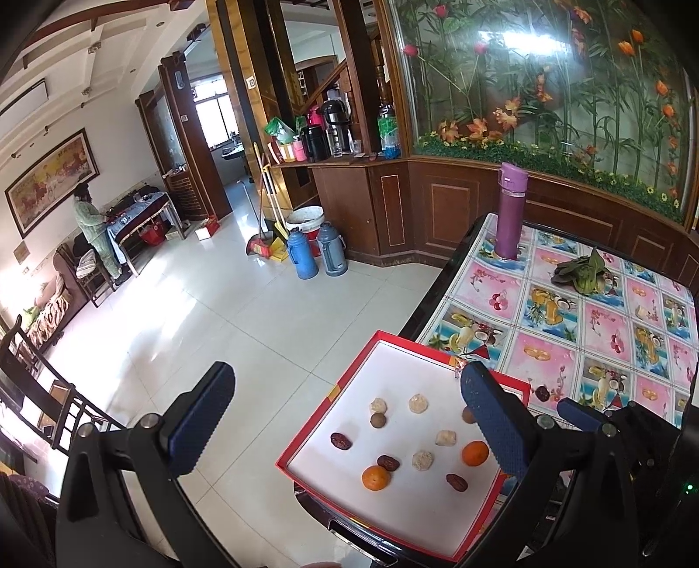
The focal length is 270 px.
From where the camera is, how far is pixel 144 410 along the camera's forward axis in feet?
3.953

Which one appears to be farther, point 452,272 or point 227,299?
point 227,299

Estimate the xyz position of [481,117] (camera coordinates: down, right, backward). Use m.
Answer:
(-0.861, 0.678, -1.030)

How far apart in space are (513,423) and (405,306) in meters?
1.488

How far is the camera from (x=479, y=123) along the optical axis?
1.049 metres

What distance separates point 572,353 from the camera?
1.117 ft

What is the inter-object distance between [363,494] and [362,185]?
1.496m

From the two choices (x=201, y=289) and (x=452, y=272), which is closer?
(x=452, y=272)

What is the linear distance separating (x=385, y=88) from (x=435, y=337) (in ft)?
5.062

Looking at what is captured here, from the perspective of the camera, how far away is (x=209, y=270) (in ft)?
7.551

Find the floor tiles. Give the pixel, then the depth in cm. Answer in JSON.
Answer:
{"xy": [184, 315], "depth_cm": 184.9}

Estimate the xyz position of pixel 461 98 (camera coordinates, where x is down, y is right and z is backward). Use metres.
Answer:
(-0.969, 0.591, -1.032)

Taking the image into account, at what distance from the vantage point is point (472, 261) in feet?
1.845

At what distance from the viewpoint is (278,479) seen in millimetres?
888

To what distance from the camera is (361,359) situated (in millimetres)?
408

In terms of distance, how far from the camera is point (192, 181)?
3024 mm

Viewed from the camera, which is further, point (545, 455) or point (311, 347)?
point (311, 347)

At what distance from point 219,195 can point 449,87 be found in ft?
10.450
